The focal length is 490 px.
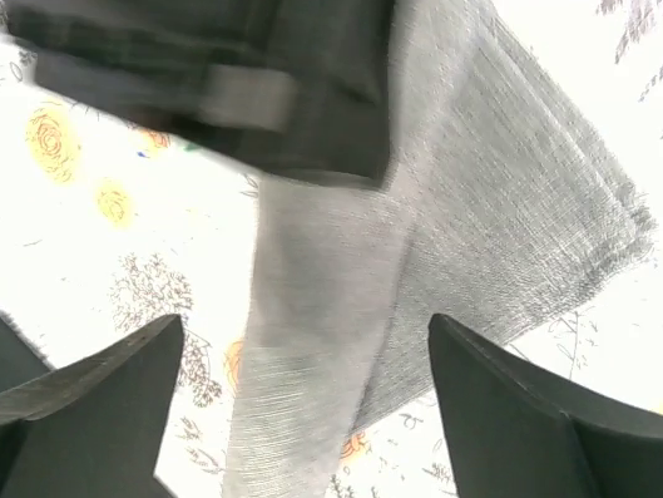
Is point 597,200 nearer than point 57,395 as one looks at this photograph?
No

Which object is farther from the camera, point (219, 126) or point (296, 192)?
point (296, 192)

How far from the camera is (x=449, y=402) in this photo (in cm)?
12.8

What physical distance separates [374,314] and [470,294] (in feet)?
0.124

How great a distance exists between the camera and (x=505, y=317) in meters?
0.184

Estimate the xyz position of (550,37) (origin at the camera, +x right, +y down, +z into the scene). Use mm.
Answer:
(67, -65, 155)

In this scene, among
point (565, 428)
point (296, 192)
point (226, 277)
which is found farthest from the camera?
point (226, 277)

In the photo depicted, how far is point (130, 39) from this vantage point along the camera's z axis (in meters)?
0.082

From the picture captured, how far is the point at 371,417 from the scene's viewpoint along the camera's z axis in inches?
8.45

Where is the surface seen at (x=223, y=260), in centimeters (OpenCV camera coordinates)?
(-4.7, 0.5, 21.4)

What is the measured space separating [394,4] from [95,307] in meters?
0.205

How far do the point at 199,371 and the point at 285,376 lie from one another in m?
0.069

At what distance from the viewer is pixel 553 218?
0.556ft

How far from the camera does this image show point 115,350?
0.355ft

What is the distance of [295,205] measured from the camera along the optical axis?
192 mm

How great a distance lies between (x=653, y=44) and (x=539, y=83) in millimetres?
31

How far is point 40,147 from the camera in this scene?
0.226m

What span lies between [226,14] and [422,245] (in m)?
0.127

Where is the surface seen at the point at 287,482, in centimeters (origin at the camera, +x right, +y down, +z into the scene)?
(-1.7, 9.2, 19.1)

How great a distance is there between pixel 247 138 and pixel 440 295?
0.402 ft

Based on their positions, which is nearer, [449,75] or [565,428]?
[565,428]

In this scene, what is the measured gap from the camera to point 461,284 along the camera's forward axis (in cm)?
18.5

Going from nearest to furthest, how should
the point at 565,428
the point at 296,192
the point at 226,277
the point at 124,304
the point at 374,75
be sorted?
the point at 565,428
the point at 374,75
the point at 296,192
the point at 226,277
the point at 124,304
